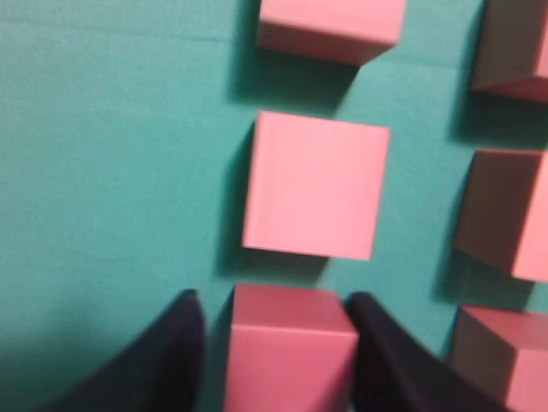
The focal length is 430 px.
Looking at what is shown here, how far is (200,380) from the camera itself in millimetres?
101

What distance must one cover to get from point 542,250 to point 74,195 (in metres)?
0.122

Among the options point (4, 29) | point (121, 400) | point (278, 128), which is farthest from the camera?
point (4, 29)

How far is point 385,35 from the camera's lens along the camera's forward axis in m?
0.092

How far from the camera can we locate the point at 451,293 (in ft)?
0.442

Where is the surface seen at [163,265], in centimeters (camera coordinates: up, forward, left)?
(-1.7, 12.8, 3.2)

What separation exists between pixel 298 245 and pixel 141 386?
0.042m

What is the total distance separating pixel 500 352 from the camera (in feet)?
0.377

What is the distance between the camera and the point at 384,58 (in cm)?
12.3

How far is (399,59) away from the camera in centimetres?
12.3

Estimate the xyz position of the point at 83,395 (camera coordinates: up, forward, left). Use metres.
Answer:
(-0.030, 0.072, 0.030)

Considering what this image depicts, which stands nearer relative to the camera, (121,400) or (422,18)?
(121,400)

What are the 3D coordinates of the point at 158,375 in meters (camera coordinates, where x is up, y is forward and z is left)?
(-0.030, 0.080, 0.021)

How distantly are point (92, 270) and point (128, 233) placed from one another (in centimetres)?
1.5

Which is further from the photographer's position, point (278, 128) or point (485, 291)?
point (485, 291)

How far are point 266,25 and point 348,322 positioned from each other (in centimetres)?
7.2

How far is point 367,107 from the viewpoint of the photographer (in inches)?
4.91

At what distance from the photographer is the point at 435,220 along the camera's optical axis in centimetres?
13.1

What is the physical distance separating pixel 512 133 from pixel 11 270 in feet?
0.493

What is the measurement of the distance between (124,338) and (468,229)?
0.105 meters

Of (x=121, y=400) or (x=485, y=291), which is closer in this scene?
(x=121, y=400)

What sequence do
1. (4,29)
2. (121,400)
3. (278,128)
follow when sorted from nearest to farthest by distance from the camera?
(121,400), (278,128), (4,29)

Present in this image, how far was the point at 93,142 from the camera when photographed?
12.2cm
